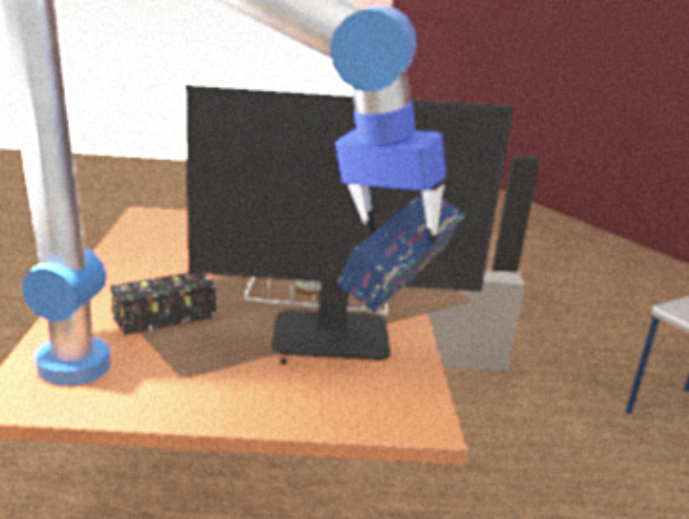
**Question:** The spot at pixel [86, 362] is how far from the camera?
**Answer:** Roughly 1.15 m from the viewpoint.

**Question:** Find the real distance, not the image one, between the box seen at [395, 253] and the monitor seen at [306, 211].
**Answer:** It's about 0.36 m.

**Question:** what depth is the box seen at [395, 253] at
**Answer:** Around 0.95 m.

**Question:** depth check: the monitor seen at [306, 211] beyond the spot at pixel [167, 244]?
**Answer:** No

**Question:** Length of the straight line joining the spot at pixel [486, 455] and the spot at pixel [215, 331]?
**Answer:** That's roughly 1.50 m.

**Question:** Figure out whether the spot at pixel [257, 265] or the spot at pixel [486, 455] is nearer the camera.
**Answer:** The spot at pixel [257, 265] is closer.

